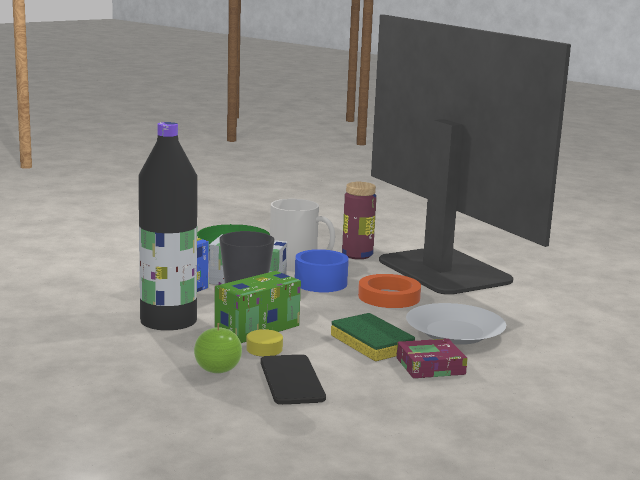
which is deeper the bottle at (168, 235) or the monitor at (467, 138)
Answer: The monitor
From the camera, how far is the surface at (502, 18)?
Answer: 4.70 metres
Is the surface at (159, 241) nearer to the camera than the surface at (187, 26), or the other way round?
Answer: The surface at (159, 241)
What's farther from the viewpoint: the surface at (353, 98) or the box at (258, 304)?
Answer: The surface at (353, 98)
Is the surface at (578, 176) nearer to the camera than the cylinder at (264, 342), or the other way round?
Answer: The cylinder at (264, 342)
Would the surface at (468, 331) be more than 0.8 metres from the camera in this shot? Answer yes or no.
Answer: Yes
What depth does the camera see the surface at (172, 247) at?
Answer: 1.50 metres
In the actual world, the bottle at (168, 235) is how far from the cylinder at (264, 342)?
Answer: 0.22 metres
